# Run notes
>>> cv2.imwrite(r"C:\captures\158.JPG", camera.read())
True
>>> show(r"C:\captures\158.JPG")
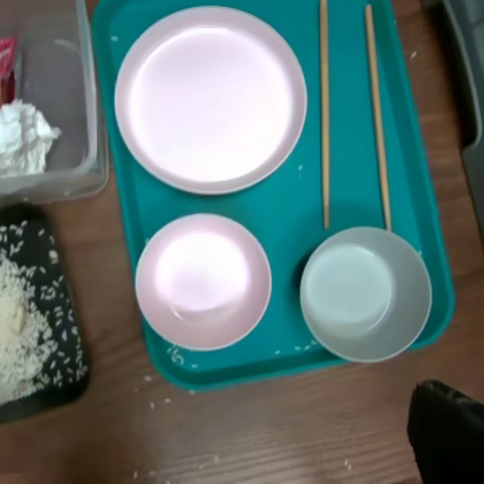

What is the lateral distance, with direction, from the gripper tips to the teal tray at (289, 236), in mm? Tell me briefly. Close to 86 mm right.
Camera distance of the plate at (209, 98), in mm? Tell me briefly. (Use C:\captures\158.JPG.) Depth: 439 mm.
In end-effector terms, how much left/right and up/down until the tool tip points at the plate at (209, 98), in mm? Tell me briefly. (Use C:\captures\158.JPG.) The move is 5 mm right and 10 mm up.
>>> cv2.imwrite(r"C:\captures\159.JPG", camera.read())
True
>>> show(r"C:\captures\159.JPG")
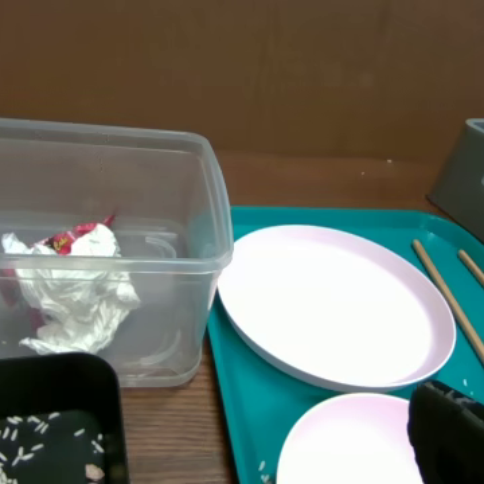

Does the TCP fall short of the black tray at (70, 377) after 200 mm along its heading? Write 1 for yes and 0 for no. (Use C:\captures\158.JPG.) 1
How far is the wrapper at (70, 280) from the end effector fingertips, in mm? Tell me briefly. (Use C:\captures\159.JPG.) Looks like 148 mm.
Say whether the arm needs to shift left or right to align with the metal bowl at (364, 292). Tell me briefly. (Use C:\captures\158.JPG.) Right, judging by the image.
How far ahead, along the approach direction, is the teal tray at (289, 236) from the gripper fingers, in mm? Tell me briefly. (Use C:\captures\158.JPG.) 326 mm more.
